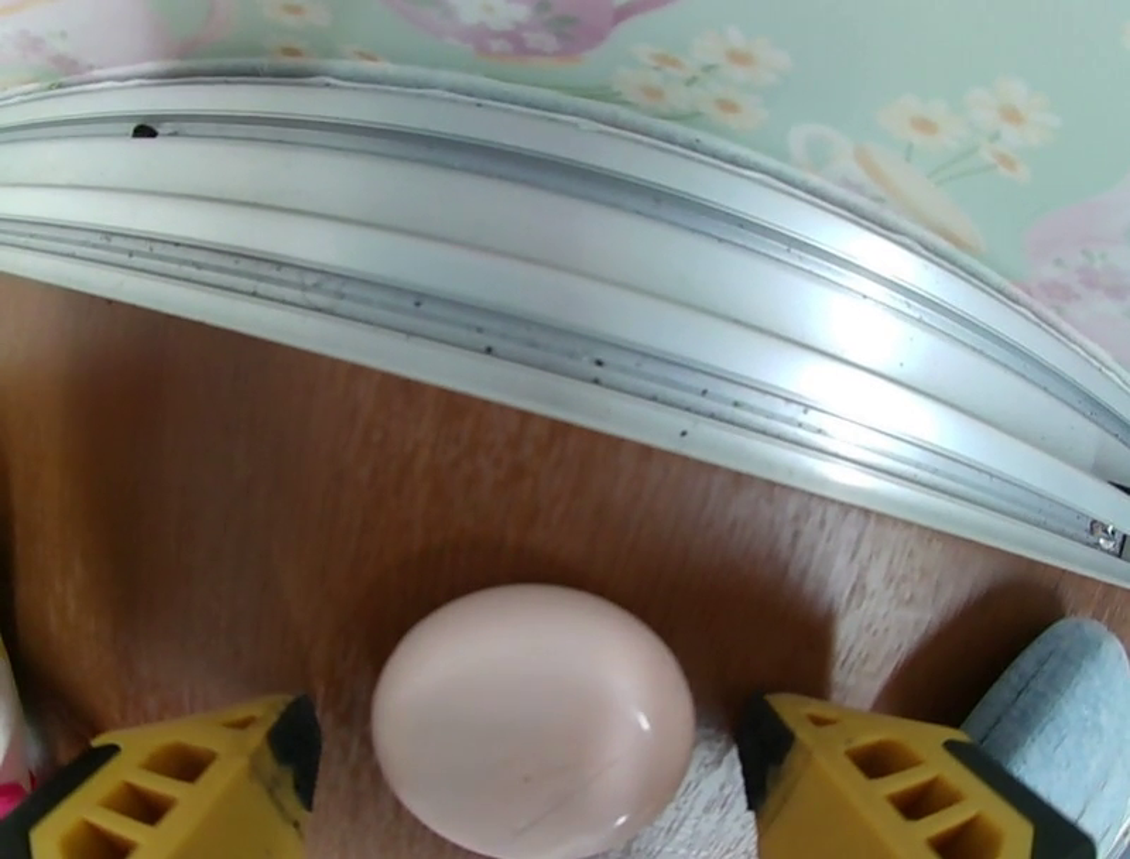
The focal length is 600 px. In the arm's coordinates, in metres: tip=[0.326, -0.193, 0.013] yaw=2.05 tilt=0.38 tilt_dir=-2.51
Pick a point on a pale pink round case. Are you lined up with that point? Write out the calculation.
Pale pink round case: at (533, 719)
Where the gripper would land: (554, 729)
Error right in the image ≈ -0.002 m
Error up in the image ≈ 0.014 m
Image right, in the arm's axes = (cos(yaw), sin(yaw)) = (cos(2.05), sin(2.05)) = (-0.461, 0.887)
Image up, in the arm's axes = (-sin(yaw), cos(yaw)) = (-0.887, -0.461)
Move = error right × image right + error up × image up = -0.002 × (-0.461, 0.887) + 0.014 × (-0.887, -0.461) = (-0.011, -0.008) m
New position = tip + move = (0.326, -0.193) + (-0.011, -0.008) = (0.315, -0.201) m
Distance to move = √((-0.011)² + (-0.008)²) = 0.014 m
Lined up (within 0.02 m)? 0.014 < 0.02, so yes
